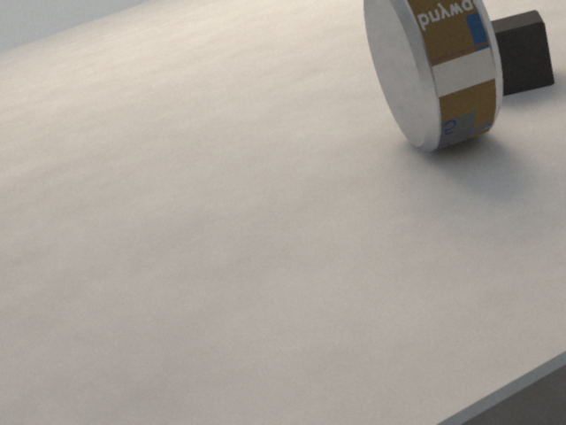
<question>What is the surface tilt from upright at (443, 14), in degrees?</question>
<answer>32 degrees</answer>
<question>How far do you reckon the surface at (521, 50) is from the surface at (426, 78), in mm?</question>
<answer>103 mm</answer>
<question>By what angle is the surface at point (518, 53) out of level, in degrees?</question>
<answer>90 degrees</answer>
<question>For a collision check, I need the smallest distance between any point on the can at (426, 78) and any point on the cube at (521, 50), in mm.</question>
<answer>20 mm</answer>
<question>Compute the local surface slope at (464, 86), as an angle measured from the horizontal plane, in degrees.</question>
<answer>82 degrees</answer>
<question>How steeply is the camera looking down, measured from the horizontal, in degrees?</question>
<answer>21 degrees</answer>
